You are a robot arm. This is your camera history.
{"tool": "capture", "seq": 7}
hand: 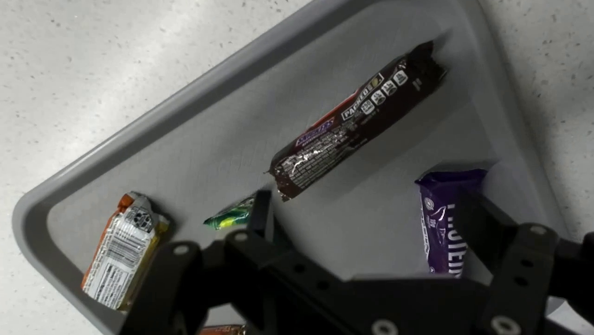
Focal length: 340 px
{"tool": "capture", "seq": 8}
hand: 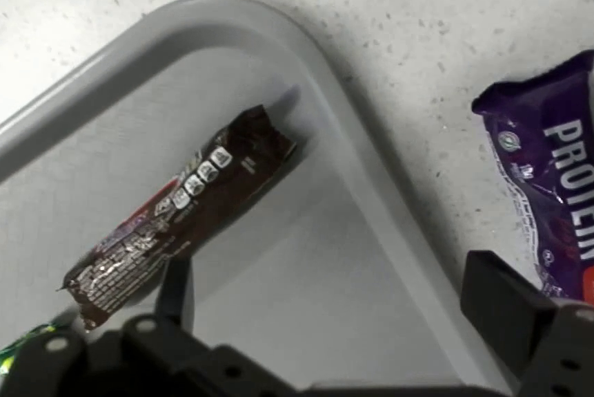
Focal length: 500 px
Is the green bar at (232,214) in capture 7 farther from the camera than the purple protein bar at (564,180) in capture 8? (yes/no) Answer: yes
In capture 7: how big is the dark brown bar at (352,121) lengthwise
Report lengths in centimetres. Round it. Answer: 13
